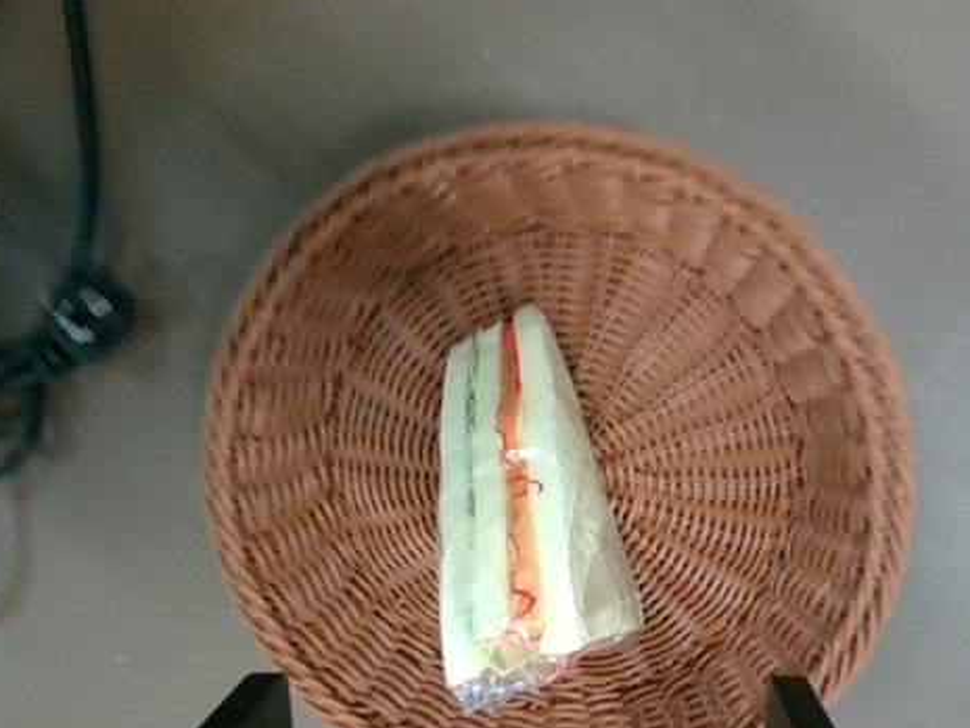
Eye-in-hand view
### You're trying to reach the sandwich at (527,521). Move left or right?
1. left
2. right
1

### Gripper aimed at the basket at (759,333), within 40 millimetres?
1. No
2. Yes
1

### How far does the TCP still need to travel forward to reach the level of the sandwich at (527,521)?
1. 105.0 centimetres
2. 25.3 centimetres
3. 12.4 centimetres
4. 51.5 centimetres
3

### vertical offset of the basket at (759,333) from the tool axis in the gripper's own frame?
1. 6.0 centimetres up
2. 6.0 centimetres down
1

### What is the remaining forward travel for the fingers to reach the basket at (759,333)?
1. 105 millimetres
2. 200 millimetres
2

